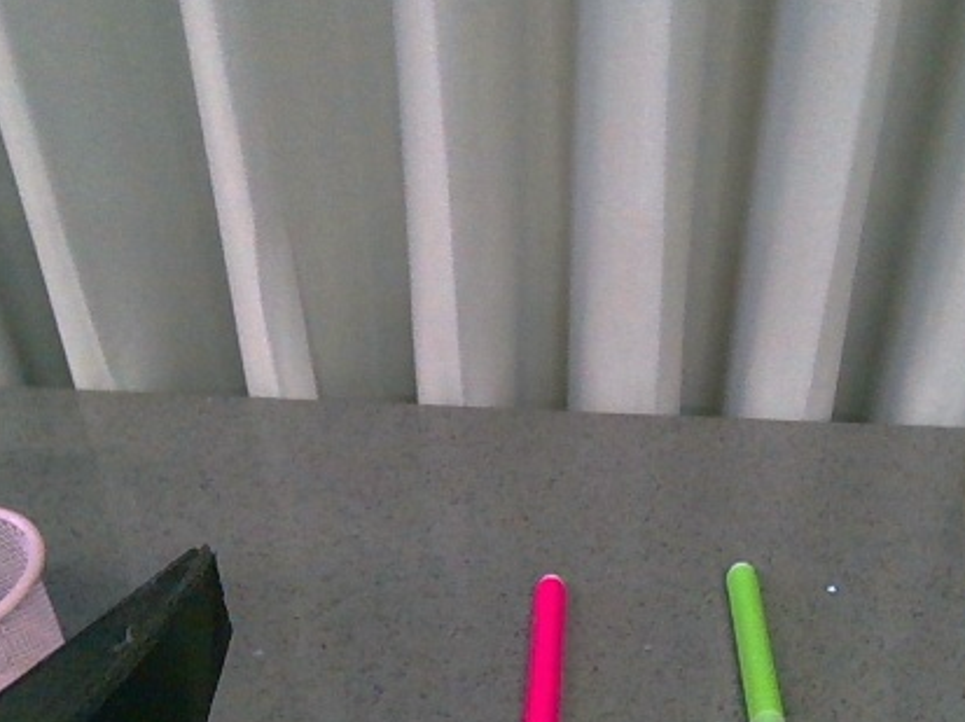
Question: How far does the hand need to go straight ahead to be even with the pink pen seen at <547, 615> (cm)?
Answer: 25.9 centimeters

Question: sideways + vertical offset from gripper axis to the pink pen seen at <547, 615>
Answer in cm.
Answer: right 0.7 centimeters, down 26.3 centimeters

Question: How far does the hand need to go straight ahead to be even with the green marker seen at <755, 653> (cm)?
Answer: 23.4 centimeters

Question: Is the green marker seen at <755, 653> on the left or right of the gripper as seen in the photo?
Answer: right

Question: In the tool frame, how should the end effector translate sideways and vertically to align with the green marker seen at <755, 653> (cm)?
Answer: right 10.4 centimeters, down 26.1 centimeters

